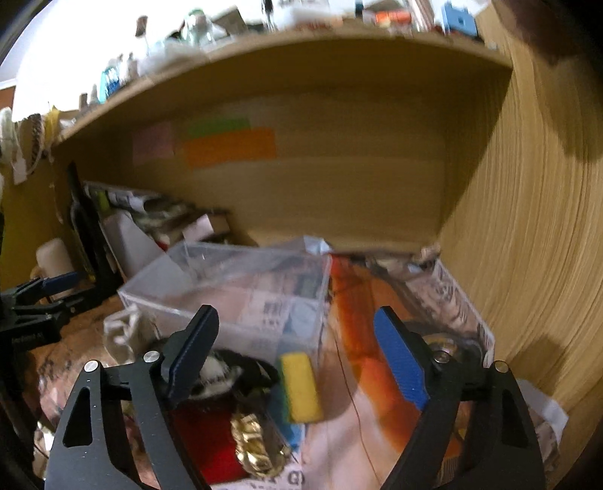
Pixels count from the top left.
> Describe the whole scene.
Two dark gripper fingers, one with a blue inner pad, are open over a surface covered with printed paper or sheeting. In front of them are a clear plastic bin, a yellow sponge, something red and a shiny gold item, with more clutter to the left. Wooden panels enclose the space, with colored paper notes on the back and a curved shelf of assorted items above.
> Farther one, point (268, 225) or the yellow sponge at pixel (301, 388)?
point (268, 225)
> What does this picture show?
A black gripper reaches toward a cluttered surface with a clear plastic bin, a yellow sponge and other small items beneath a curved wooden shelf.
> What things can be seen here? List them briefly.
Clear plastic bin, yellow sponge, red cloth, gold wrapper, wooden shelf, sticky notes, gripper fingers
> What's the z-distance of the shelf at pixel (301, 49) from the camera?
16.6 centimeters
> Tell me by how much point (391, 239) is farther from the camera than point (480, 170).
21.0 centimeters
